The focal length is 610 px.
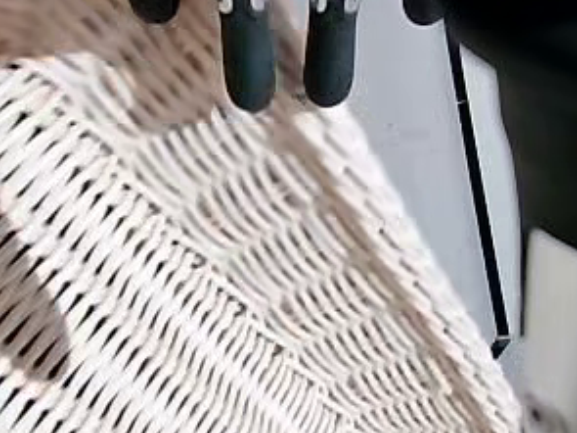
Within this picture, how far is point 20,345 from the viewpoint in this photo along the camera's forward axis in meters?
0.167

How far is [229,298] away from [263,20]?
0.118 metres

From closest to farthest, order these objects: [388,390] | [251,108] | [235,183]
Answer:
[251,108] → [235,183] → [388,390]

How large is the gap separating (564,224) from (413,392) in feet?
0.691

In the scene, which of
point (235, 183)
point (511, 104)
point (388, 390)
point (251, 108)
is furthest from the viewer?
point (388, 390)

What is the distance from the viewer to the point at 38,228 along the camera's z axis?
17.1 cm

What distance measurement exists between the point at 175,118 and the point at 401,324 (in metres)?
0.114

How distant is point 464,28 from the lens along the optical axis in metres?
0.063

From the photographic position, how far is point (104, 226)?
0.616 ft

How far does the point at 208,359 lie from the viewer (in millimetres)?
220

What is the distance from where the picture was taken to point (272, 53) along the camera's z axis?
14.9cm

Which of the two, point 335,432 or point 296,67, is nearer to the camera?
point 296,67

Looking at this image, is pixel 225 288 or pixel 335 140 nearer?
pixel 335 140

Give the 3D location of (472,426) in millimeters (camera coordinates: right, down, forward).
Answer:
(78, 90, 275)

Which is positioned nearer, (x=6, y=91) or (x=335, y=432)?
(x=6, y=91)

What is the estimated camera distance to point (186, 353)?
21.2 centimetres

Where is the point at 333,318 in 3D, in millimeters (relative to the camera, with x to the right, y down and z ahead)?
(17, 38, 235)

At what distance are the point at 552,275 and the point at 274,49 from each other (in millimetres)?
107

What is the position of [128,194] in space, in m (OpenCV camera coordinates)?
(-0.052, -0.007, 0.195)

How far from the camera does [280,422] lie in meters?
0.248

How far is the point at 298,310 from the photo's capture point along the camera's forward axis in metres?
0.233

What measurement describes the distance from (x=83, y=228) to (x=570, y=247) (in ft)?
0.481

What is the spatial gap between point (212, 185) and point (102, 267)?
0.043m
